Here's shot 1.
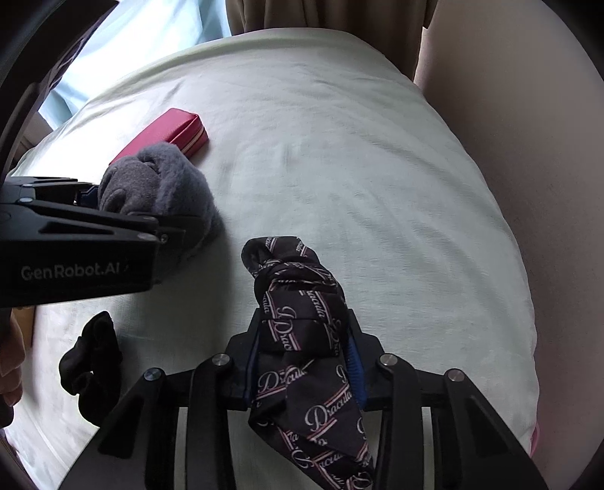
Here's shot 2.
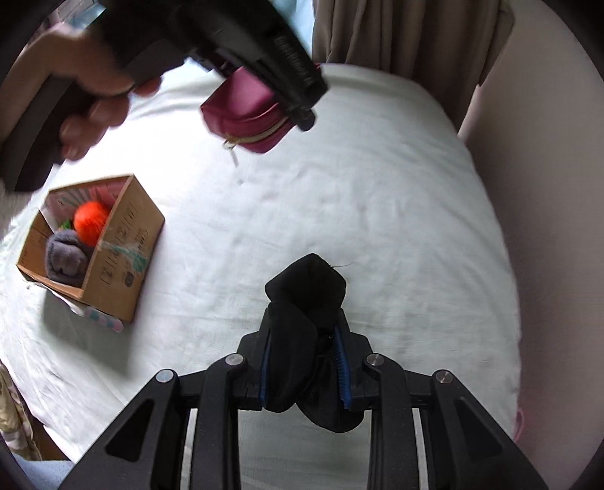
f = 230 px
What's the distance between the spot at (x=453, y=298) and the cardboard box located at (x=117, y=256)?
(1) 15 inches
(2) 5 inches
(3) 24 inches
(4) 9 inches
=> (1)
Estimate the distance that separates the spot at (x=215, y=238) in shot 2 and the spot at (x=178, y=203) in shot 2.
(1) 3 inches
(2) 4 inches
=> (2)
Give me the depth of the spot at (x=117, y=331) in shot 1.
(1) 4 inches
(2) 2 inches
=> (1)
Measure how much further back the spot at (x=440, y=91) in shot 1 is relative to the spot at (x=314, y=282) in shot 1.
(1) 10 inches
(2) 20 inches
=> (1)
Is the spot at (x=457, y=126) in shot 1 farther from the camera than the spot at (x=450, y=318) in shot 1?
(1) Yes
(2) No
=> (1)
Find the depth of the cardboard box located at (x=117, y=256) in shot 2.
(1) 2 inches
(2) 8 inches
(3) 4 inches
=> (2)
